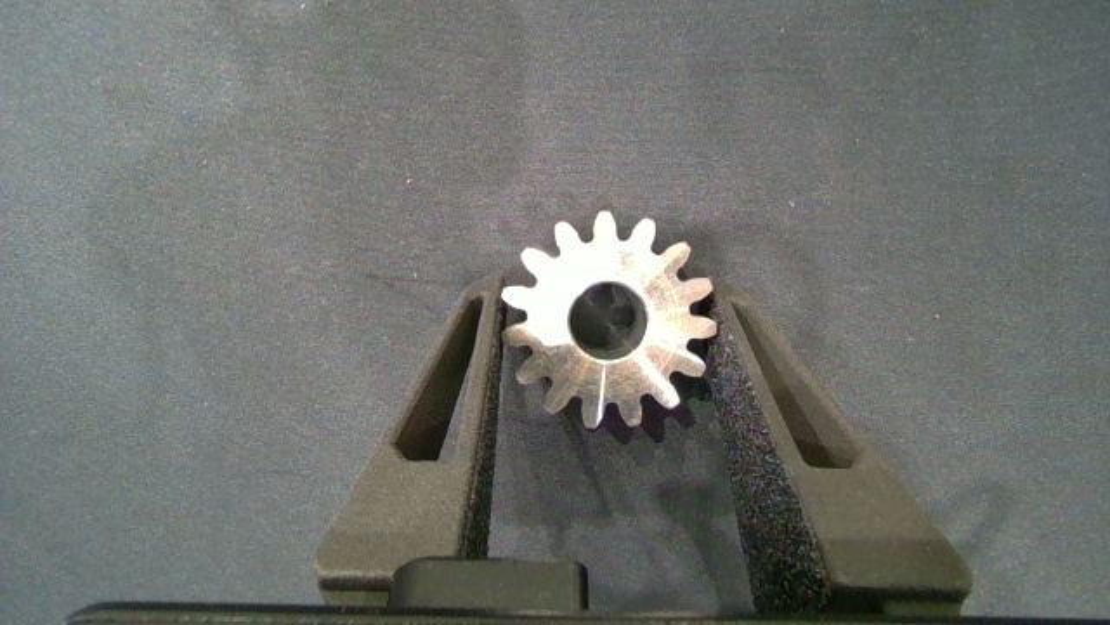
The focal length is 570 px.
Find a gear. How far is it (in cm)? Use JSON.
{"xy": [607, 330], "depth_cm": 12.5}
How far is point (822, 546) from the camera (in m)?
0.067
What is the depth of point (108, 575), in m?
0.138
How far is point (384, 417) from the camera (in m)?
0.135
